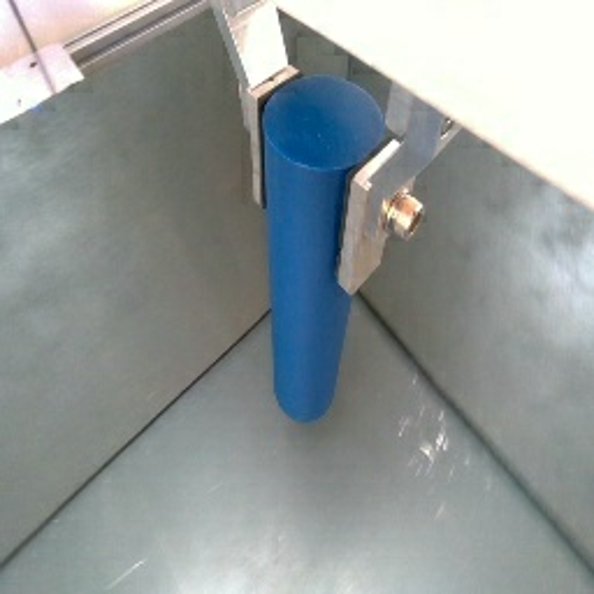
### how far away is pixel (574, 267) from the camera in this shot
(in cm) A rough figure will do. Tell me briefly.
The z-distance from the camera to pixel (574, 267) is 28 centimetres.

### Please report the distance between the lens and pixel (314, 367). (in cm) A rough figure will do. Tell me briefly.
Pixel (314, 367) sits 19 centimetres from the camera.

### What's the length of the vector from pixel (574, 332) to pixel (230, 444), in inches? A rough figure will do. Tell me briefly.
Pixel (574, 332) and pixel (230, 444) are 11 inches apart.

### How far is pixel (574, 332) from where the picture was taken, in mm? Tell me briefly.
The range from the camera to pixel (574, 332) is 280 millimetres.

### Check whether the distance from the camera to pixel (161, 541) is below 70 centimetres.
yes

